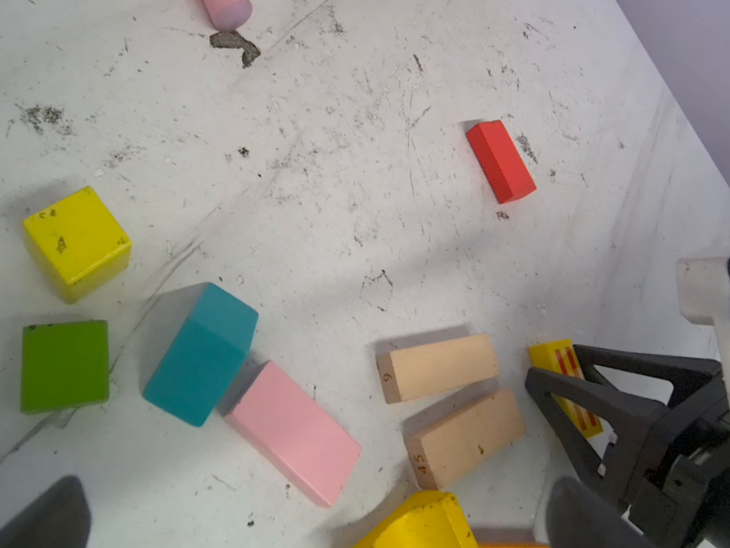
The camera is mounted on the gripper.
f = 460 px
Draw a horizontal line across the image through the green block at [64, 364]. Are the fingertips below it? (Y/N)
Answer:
Y.
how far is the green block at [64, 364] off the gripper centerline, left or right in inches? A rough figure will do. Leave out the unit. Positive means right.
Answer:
-4
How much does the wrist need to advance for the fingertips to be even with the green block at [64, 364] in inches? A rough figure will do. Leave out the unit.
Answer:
3
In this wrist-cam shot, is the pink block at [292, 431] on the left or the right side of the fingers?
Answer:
left
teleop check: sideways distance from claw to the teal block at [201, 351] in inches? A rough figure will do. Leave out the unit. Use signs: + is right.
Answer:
-2
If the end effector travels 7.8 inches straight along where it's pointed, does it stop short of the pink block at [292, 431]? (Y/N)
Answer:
N.
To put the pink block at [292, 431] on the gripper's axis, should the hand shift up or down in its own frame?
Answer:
down
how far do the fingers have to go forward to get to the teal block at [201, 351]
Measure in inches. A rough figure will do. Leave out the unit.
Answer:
4
